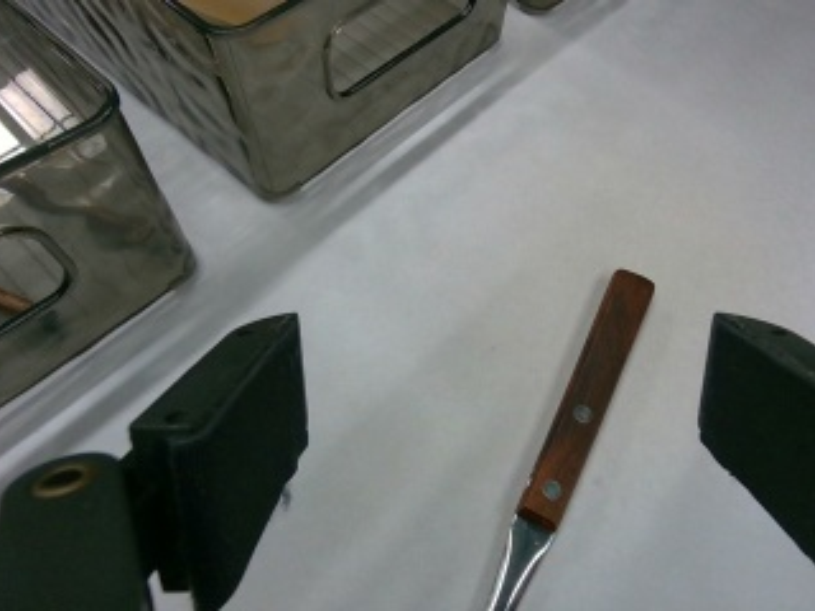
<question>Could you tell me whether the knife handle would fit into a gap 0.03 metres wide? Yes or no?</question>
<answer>Yes</answer>
